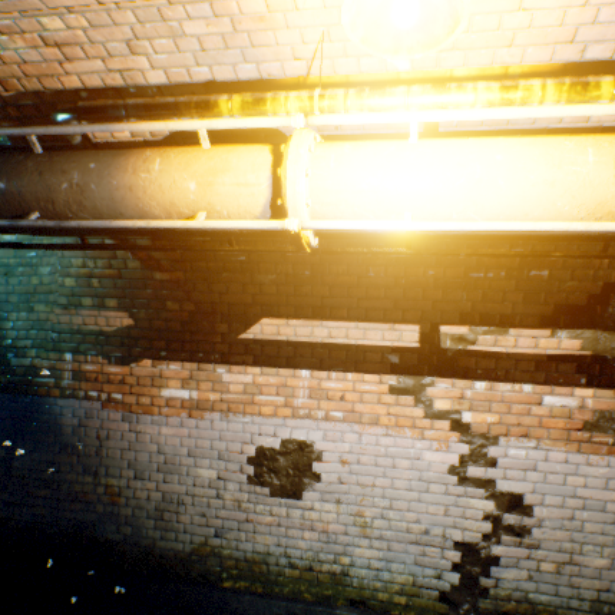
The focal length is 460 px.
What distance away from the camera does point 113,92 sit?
341cm

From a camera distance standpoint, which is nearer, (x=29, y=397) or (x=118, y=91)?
(x=118, y=91)

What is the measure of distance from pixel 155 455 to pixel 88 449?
74cm

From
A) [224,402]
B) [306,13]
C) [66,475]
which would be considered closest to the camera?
[306,13]

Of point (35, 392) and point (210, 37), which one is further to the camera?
point (35, 392)

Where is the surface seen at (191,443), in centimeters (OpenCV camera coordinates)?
(-111, 132, 430)

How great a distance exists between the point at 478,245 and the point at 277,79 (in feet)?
5.99

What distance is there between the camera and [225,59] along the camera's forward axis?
10.1 feet

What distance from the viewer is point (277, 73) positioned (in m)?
3.08

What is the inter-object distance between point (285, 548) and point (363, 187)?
3310 mm

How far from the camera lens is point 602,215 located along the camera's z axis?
2046mm

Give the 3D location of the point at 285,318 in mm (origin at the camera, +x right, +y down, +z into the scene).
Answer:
(-184, 126, 4116)

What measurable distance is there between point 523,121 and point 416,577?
3595 millimetres

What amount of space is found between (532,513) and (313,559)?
1.95m

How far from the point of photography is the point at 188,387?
14.3ft

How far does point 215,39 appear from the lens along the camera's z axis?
2966 millimetres

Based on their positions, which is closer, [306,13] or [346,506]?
[306,13]

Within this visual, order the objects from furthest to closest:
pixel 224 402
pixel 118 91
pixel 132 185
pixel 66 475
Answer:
1. pixel 66 475
2. pixel 224 402
3. pixel 118 91
4. pixel 132 185

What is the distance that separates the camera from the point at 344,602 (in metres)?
3.81

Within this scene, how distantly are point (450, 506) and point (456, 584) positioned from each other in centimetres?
65

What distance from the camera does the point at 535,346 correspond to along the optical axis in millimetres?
3635

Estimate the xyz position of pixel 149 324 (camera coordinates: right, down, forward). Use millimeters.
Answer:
(-1489, 192, 4444)

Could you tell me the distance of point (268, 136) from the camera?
3.44 meters
